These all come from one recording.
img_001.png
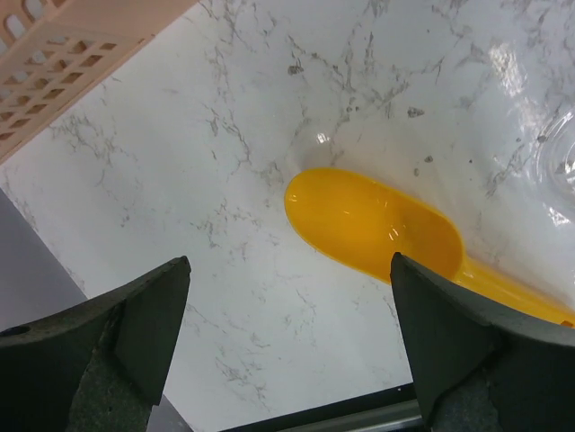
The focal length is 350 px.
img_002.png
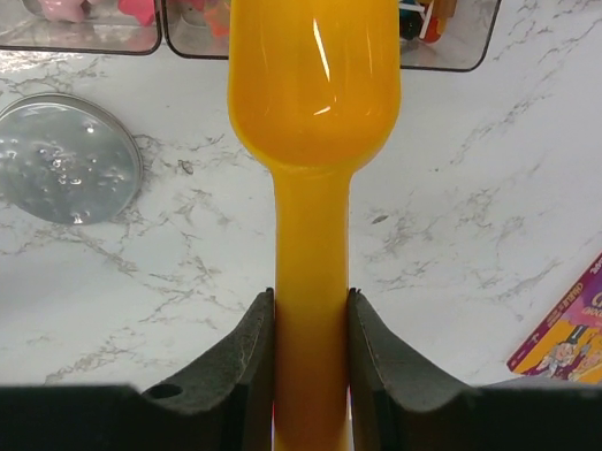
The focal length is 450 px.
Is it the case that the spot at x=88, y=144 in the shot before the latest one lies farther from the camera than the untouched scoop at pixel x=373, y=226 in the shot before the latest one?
yes
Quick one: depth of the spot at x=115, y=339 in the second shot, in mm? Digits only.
386
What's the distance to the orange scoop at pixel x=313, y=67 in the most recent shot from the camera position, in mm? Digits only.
116
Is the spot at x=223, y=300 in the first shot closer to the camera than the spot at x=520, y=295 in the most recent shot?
yes
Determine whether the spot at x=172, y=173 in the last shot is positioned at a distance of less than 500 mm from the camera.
yes
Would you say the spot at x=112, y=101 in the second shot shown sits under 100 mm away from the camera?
no
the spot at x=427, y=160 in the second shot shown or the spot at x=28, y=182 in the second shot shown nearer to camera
spot at x=28, y=182 in the second shot shown
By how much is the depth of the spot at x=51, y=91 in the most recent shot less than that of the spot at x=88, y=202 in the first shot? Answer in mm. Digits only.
45
